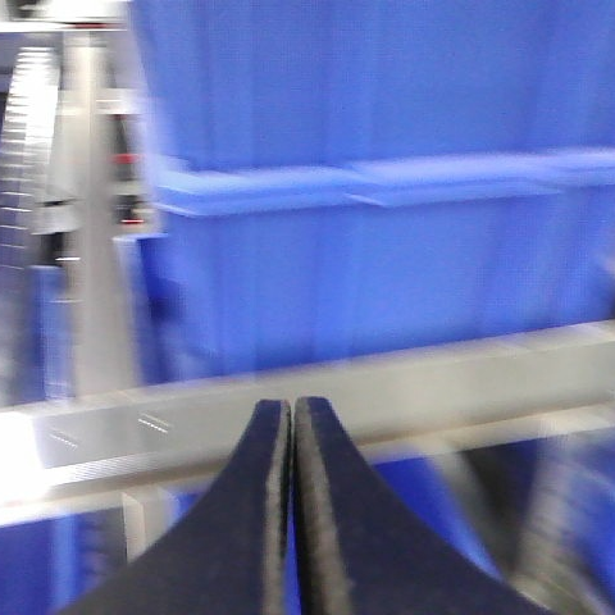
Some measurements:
Is the metal rack bar at (393, 383) less than 600 millimetres from where the fingers end? Write 1 for yes and 0 for no. 1
